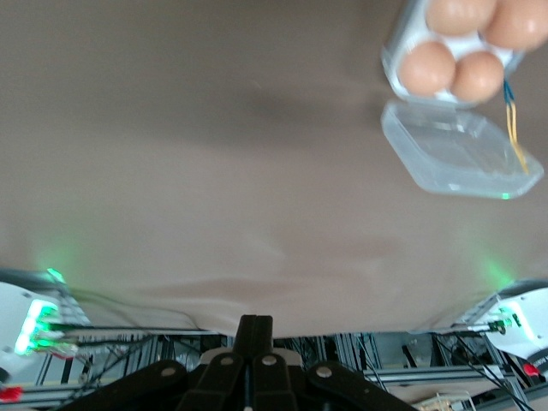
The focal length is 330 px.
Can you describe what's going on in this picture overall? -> A pale, mostly bare surface fills most of the view, with an open clear plastic carton of eggs at the upper right. Along the bottom edge there is dark mechanical hardware, with white rounded parts at both corners and a tangle of cables and metal framing behind.
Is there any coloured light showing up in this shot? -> Yes, green light glows near both lower corners and tints the nearby surface.
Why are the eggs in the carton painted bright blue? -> They aren't blue; they're brown.
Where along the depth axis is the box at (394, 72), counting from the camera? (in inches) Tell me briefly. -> Looks like 10.8 inches.
